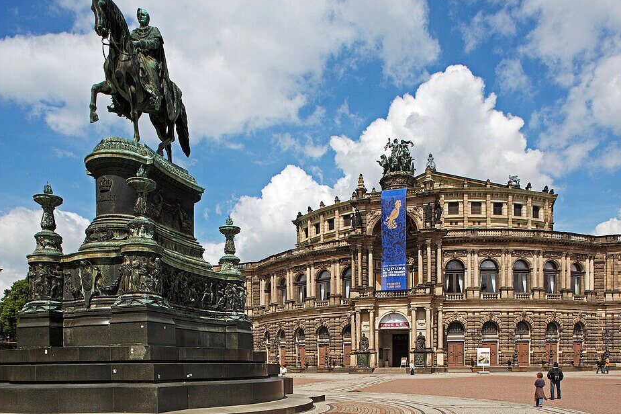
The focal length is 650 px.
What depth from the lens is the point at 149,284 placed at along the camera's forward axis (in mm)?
15873

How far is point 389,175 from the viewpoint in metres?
73.1

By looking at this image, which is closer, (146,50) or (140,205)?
(140,205)

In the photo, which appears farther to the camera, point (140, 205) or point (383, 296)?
point (383, 296)

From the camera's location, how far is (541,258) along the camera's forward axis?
68660 millimetres

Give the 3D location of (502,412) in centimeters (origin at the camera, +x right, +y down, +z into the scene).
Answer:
(590, 632, 1976)

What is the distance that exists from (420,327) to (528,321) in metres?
12.3

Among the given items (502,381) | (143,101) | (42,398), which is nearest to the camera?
(42,398)

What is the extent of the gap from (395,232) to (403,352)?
12.6 metres

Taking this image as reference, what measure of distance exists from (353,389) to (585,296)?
45.7 m

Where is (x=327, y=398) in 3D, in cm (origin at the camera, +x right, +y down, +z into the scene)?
(70, 756, 2567)

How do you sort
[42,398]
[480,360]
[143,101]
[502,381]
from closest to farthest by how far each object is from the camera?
1. [42,398]
2. [143,101]
3. [502,381]
4. [480,360]

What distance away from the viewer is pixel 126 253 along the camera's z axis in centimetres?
1600

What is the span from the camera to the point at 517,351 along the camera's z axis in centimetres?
6694

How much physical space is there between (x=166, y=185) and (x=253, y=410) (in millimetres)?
7237

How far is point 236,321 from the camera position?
20348mm

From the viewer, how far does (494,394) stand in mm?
29851

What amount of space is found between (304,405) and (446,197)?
60.5 m

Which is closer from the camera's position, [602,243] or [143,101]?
[143,101]

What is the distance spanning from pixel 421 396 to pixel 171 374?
15218mm

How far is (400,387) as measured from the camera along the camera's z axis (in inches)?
1434

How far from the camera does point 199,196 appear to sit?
843 inches

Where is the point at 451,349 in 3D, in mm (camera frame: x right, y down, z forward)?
(14750, 14852, 67339)
